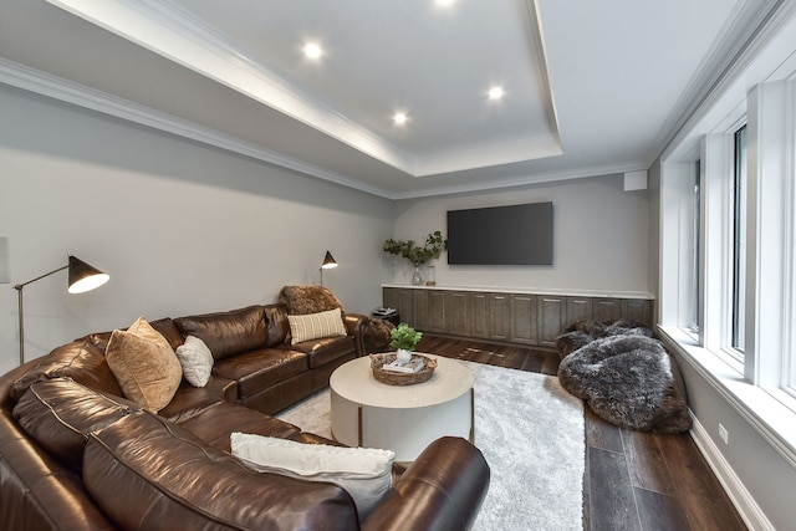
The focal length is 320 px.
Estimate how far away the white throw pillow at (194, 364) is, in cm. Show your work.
Edges: (187, 336), (205, 386)
Real size ≈ 38.0 cm
Size in the image = √((205 − 187)² + (386 − 336)²) = 53 px
Distance from the camera = focal length × real size / size in the image = 320 × 38.0 / 53 = 229.4 cm
